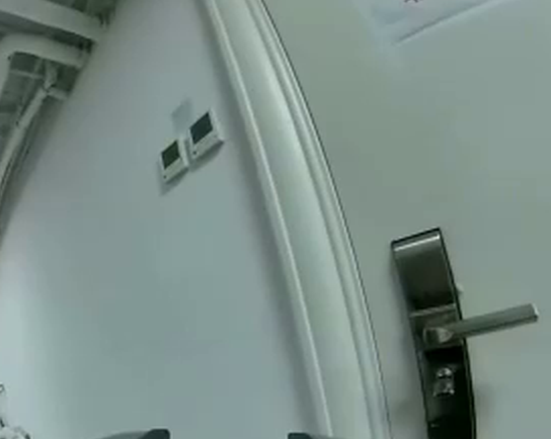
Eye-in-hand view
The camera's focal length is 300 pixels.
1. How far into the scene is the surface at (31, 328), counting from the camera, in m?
1.485 meters
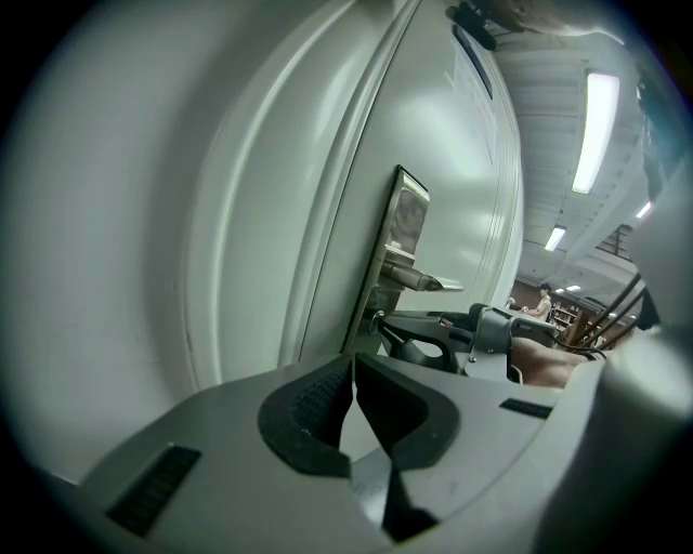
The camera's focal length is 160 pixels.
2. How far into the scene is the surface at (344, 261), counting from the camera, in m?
0.175 meters
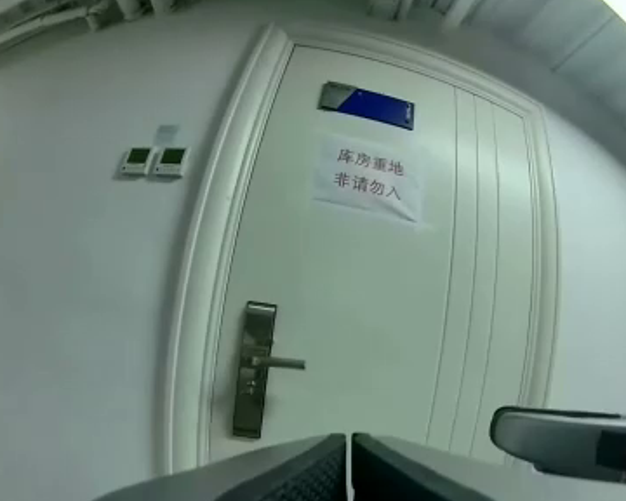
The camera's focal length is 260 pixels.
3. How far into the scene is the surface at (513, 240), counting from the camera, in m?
0.684 meters
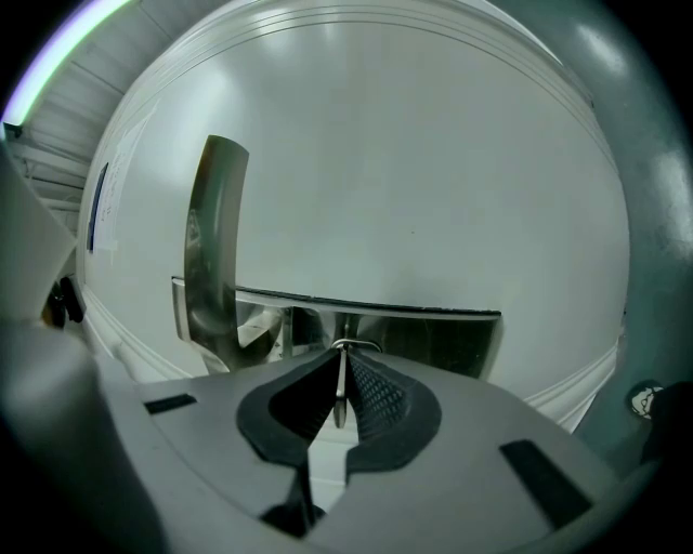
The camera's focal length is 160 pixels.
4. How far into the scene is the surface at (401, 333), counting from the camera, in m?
0.112 meters
